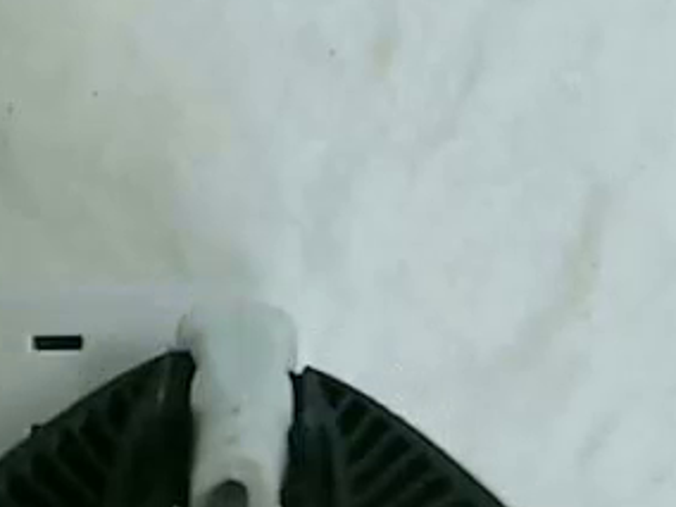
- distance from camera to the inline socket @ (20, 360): 154 mm.
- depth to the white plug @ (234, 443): 120 mm.
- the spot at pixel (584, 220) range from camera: 172 mm.
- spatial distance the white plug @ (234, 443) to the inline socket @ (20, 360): 48 mm.
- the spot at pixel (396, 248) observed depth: 169 mm.
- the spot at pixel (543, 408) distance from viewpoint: 169 mm.
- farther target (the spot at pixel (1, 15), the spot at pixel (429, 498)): The spot at pixel (1, 15).
